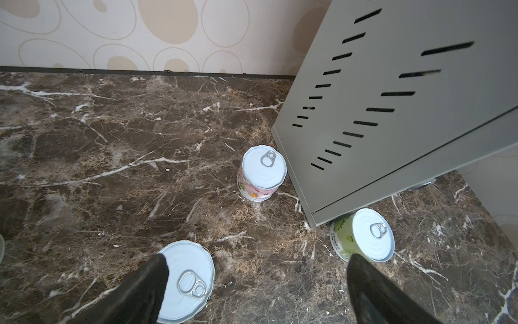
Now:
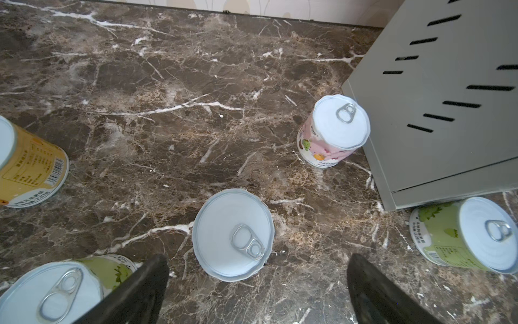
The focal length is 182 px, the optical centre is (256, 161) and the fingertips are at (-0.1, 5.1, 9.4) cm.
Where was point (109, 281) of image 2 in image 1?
out of view
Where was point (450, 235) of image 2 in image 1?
[349, 240]
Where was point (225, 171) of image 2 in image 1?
[174, 220]
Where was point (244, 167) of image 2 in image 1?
[192, 213]
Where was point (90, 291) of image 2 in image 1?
out of view
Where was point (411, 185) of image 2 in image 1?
[324, 206]
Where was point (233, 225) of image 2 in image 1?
[178, 273]
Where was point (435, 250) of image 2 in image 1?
[345, 253]
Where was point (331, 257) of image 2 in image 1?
[272, 278]
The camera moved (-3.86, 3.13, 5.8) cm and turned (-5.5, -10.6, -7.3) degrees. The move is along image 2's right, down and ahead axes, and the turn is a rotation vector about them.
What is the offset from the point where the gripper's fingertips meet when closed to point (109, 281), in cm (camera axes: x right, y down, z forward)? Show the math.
Same point in image 1: out of view, so can't triangulate
Depth ≈ 15.1 cm
Right of the camera ≈ -12.3 cm
Down from the camera ≈ 9.3 cm
From the fingertips = (right, down, depth) - fingertips = (-12.3, 9.3, 15.1) - (-0.1, 5.1, 9.4) = (-12.2, 4.2, 5.7) cm
Between the fingers? no
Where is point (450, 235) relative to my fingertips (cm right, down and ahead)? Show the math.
Same point in image 1: (349, 240)
Lens distortion: small
Without the rotation = (349, 240) rotated by (5.5, 10.6, 7.3) degrees = (380, 242)
Shift in x = 380 - 450 = -70 px
Pixels from centre = 380 - 256 = 124 px
Depth = (focal length · move right - pixels from centre · move ahead) / shift = (182 · (-3.86) - 124 · 5.8) / (-70) = (-702.52 - 719.2) / (-70) = -1421.72 / (-70) = 20.3 cm
Right of the camera ≈ 21.7 cm
Down from the camera ≈ 7.7 cm
From the fingertips = (right, down, depth) - fingertips = (21.7, 7.7, 20.3) - (-0.1, 5.1, 9.4) = (21.8, 2.6, 10.9) cm
Between the fingers? no
